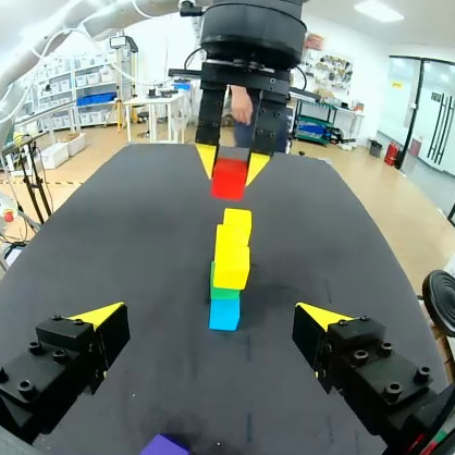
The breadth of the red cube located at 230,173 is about 3.2 cm.
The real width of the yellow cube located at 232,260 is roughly 3.1 cm.
